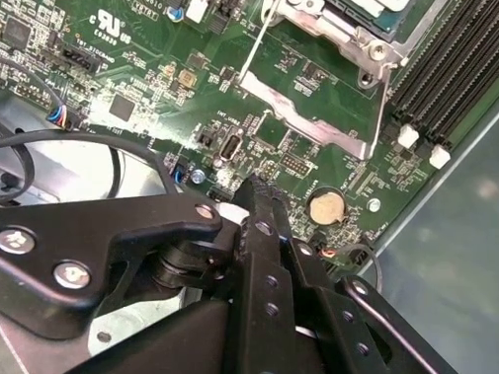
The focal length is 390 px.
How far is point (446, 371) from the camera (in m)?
0.098
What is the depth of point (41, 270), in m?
0.066
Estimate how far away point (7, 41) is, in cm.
18.9
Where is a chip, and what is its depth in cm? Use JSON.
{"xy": [15, 35], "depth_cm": 18.7}
